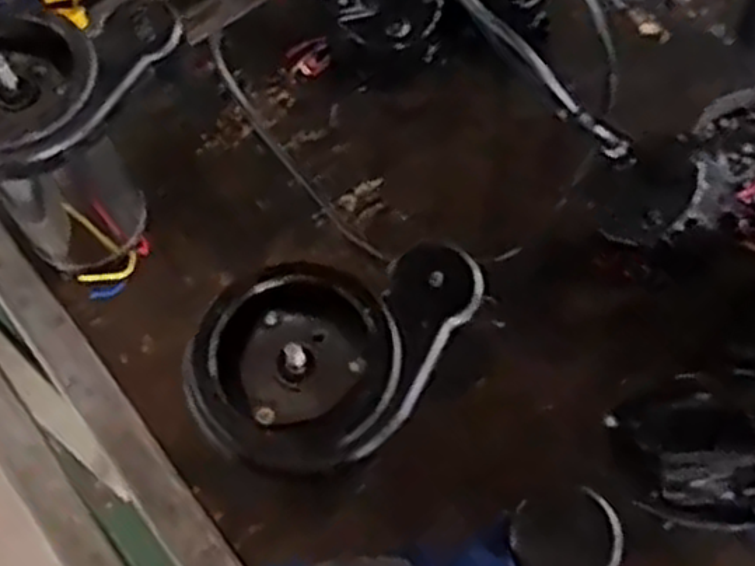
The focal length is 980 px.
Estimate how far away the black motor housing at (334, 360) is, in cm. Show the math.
Edge pixels: (205, 313), (479, 311)
Real size ~ 15.1 cm
Size in pixels = sqrt((479 - 205)**2 + (313 - 311)**2) = 274 px
Distance = focal length * real size / size in pixels = 980 * 15.1 / 274 = 54.0 cm
